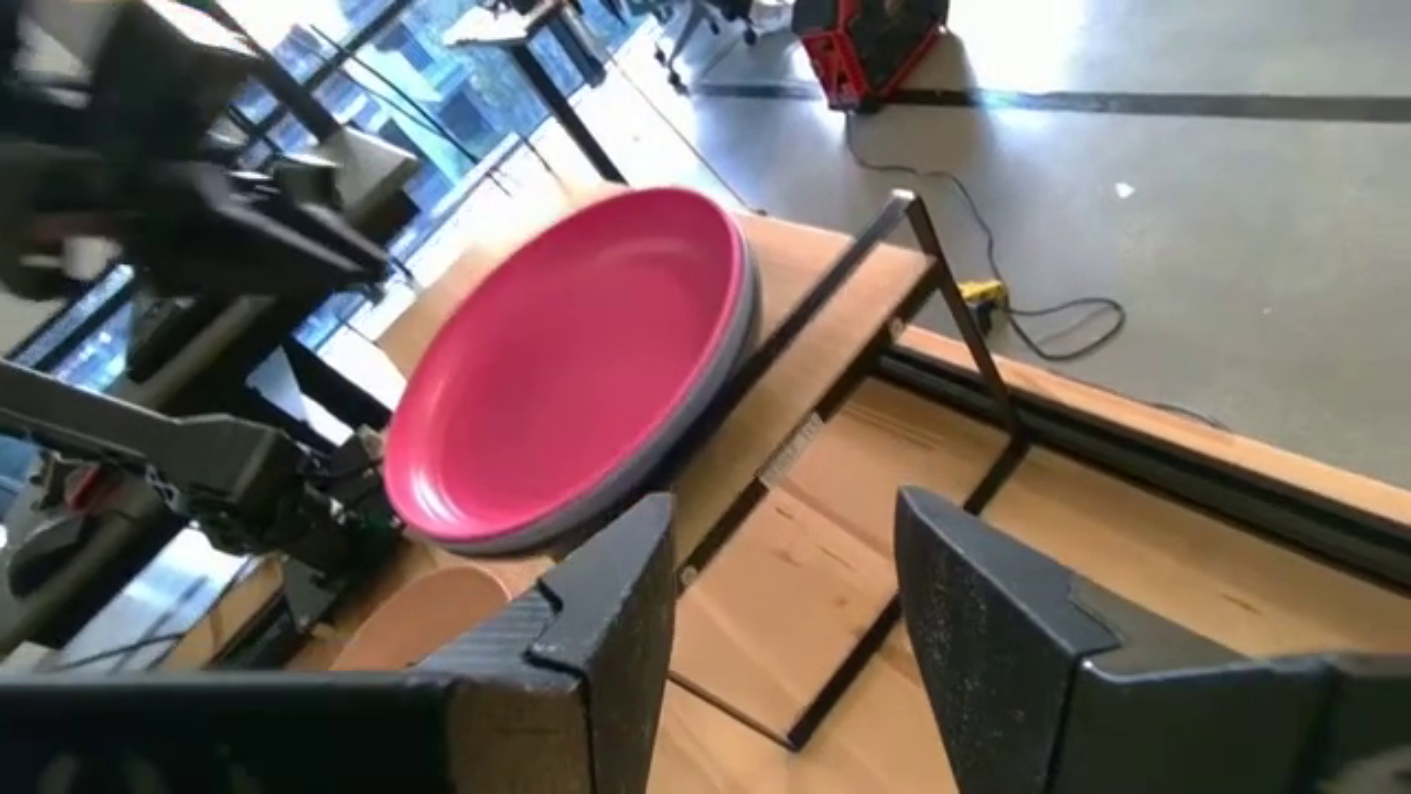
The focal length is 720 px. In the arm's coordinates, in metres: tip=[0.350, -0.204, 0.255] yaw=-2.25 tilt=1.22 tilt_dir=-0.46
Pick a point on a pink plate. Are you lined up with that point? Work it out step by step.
Pink plate: at (580, 356)
Where the gripper would land if lowered straight down: below the image
Offset right in the image ≈ -0.139 m
Offset up in the image ≈ 0.201 m
Image right, in the arm's axes = (cos(yaw), sin(yaw)) = (cos(-2.25), sin(-2.25)) = (-0.628, -0.778)
Image up, in the arm's axes = (-sin(yaw), cos(yaw)) = (0.778, -0.628)
Move = offset right × image right + offset up × image up = -0.139 × (-0.628, -0.778) + 0.201 × (0.778, -0.628) = (0.244, -0.018) m
Goal = tip + move = (0.350, -0.204) + (0.244, -0.018) = (0.594, -0.222) m
Distance to move = √(0.244² + (-0.018)²) = 0.245 m
Lined up (within 0.02 m)? 0.245 ≥ 0.02, so no
